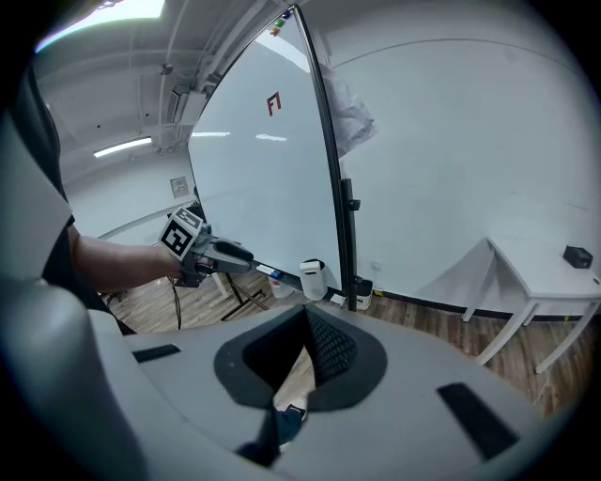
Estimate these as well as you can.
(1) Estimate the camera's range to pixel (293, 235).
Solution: Approximately 0.450m.
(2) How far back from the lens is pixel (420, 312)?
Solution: Somewhere near 1.011m.
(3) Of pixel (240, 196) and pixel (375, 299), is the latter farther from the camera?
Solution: Yep.
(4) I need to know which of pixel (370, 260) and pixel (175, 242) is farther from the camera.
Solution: Farther: pixel (370, 260)
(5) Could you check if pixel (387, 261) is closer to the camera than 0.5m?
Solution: Nope.
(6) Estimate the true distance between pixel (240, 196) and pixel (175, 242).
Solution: I'd say 0.410m.
